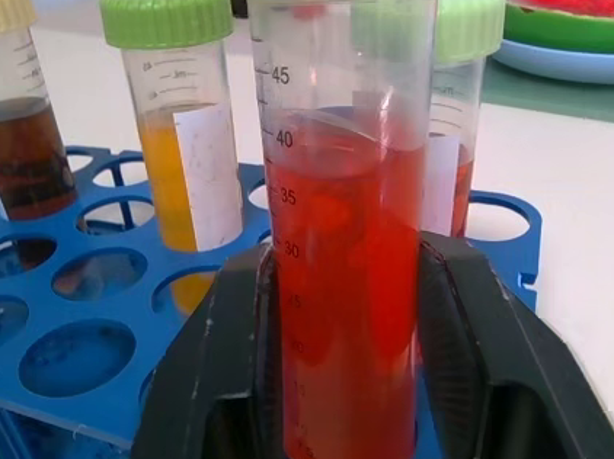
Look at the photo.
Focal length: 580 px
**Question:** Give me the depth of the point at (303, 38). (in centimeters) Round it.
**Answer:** 8

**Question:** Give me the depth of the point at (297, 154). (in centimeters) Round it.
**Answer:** 9

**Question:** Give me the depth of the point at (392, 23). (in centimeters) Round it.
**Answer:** 8

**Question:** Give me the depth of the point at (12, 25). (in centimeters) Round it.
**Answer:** 17

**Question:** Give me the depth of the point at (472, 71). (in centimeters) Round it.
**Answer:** 14

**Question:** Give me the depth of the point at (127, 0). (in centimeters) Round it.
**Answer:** 15

